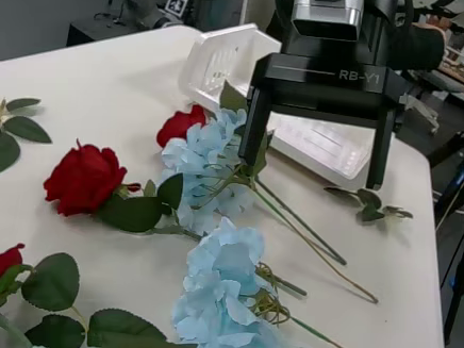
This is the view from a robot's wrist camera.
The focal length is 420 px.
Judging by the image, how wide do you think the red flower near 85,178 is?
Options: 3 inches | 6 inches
3 inches
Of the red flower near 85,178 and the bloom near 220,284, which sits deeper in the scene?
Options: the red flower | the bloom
the red flower
